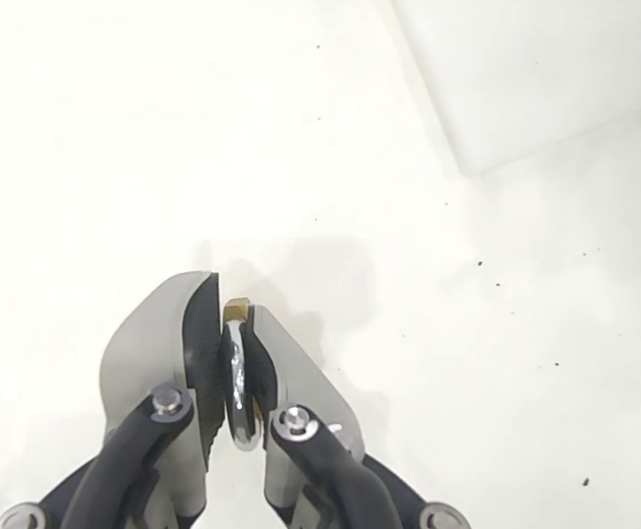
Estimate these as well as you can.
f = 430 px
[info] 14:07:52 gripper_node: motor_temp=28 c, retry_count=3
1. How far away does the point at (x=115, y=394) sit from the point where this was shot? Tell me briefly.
About 8.2 cm.
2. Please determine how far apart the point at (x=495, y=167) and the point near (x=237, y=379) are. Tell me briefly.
Looks like 13.0 cm.
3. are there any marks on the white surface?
yeah, it has a few tiny dark specks scattered over it.
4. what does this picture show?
a robot gripper with a small metallic silver and gold-coloured object between its fingers, over a white surface.
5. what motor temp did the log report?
28 c
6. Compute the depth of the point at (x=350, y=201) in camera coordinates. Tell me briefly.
The point at (x=350, y=201) sits about 16.9 cm away.
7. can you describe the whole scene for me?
a two-fingered gripper with grey and black fingers reaches in from the bottom, with a small shiny silver and brass-coloured object between its fingertips. below it is a mostly bare white surface with some small dark specks. a pale, whitish flat-looking thing sits in the top right corner.
